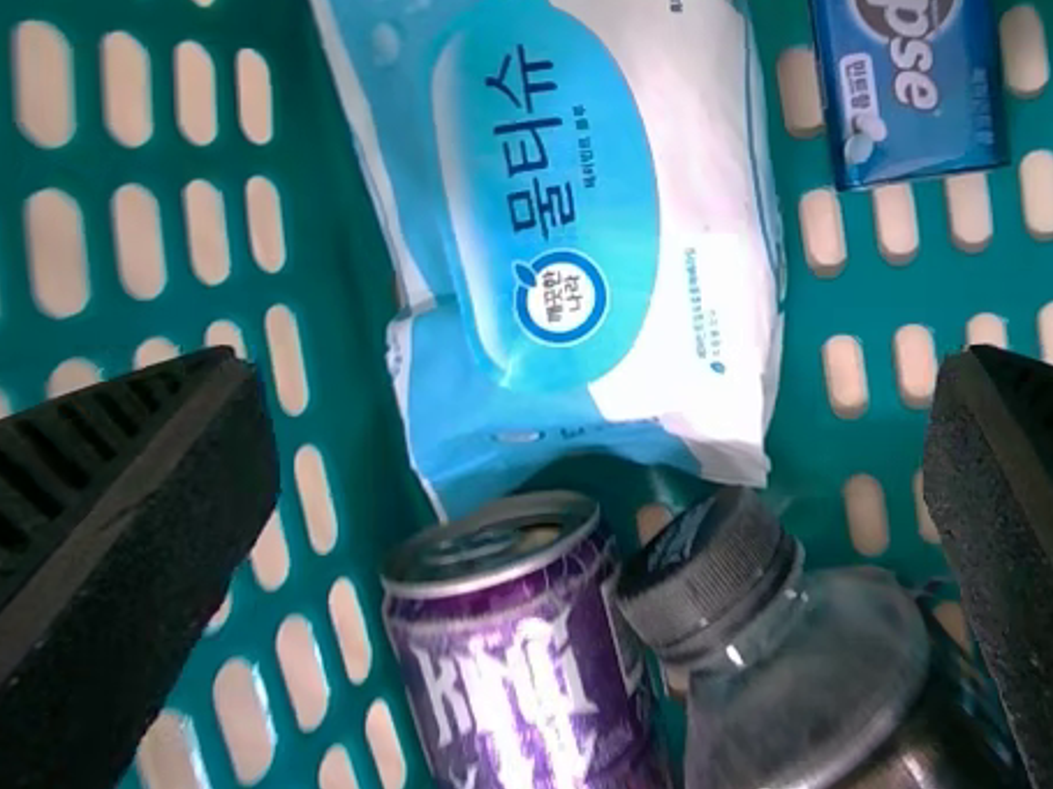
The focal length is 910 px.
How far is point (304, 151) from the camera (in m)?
0.221
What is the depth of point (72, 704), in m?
0.075
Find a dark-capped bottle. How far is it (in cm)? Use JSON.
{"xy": [815, 690], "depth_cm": 18.2}
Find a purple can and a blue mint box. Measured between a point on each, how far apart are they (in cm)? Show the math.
Purple can: at (531, 690), depth ≈ 19.3 cm
Blue mint box: at (901, 5), depth ≈ 19.5 cm
Difference in the image plane ≈ 16.8 cm
Depth difference = 19.5 − 19.3 = 0.2 cm
Straight-line distance = √(difference in the image plane² + depth difference²) = √(16.8² + 0.2²) = 16.8 cm
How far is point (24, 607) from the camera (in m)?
0.073
